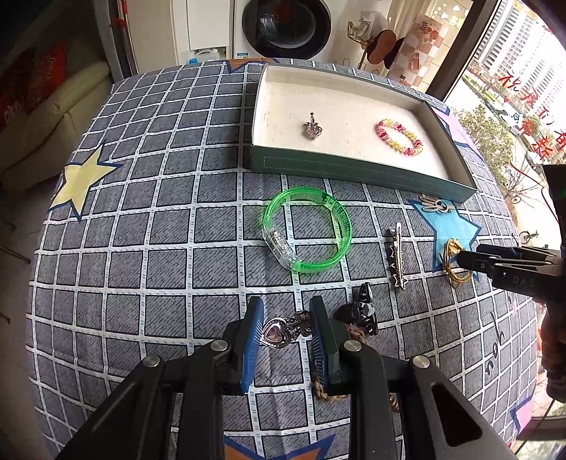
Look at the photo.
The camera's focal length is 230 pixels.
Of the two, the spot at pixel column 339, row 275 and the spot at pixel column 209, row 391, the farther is the spot at pixel column 339, row 275.
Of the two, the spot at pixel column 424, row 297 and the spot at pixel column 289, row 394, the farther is the spot at pixel column 424, row 297.
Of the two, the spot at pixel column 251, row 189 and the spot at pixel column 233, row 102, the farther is the spot at pixel column 233, row 102.
